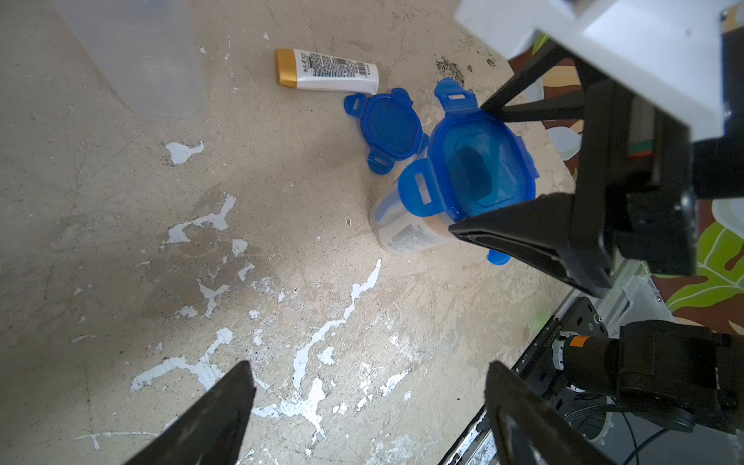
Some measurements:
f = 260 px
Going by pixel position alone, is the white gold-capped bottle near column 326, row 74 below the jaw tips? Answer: no
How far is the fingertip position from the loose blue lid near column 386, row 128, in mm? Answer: 293
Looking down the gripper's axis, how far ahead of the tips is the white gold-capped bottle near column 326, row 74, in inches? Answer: 10.8
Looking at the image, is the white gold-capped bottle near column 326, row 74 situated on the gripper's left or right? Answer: left
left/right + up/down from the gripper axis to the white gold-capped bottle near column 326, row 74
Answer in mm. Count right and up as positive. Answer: [-49, 101]
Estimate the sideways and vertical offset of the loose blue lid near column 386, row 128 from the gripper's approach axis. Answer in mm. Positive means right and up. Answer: [21, 45]
